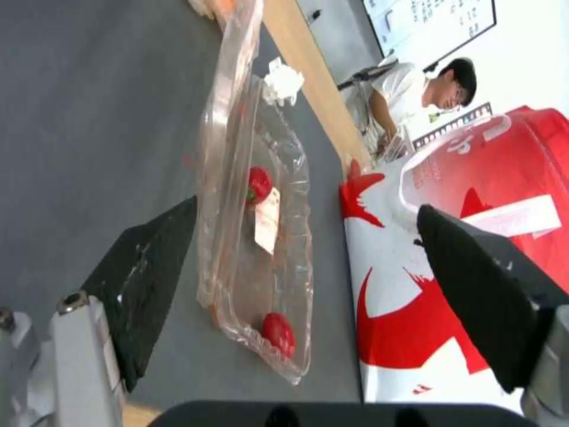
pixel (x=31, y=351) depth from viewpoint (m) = 0.068
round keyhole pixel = Can't see any round keyhole.
